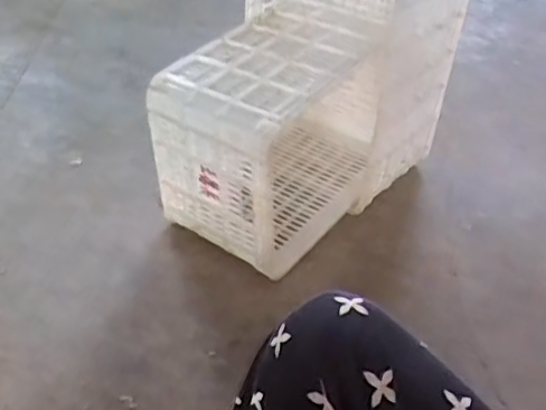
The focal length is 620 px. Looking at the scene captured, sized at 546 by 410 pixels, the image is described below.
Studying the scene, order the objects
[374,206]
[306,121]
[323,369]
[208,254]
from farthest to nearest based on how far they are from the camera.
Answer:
[306,121]
[374,206]
[208,254]
[323,369]

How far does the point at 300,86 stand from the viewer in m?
1.080

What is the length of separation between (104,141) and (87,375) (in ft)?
2.474

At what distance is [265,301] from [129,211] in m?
0.376

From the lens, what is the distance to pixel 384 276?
118.8cm

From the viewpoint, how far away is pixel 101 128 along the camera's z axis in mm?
1633

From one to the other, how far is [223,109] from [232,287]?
36.3 centimetres

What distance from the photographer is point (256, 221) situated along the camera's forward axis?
1.138 m

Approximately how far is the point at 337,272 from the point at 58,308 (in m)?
0.530

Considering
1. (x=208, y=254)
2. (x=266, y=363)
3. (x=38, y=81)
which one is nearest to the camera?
(x=266, y=363)

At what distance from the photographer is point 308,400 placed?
51.2 cm

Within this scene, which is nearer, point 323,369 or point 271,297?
point 323,369

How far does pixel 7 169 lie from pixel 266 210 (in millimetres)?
732

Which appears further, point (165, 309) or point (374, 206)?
point (374, 206)

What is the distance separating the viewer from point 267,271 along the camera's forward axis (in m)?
1.222

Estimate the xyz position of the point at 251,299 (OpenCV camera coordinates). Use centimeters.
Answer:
(-4.2, 18.4, 120.7)

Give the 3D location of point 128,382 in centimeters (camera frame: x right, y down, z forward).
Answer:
(-23.8, 29.1, 101.2)

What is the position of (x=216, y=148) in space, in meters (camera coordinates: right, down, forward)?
(-0.097, -0.097, 1.074)

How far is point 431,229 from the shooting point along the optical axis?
1329mm

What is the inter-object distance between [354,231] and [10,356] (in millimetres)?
665

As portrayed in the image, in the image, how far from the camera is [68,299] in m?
1.139

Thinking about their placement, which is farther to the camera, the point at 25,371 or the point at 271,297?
the point at 271,297

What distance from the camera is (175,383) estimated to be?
103.4 cm
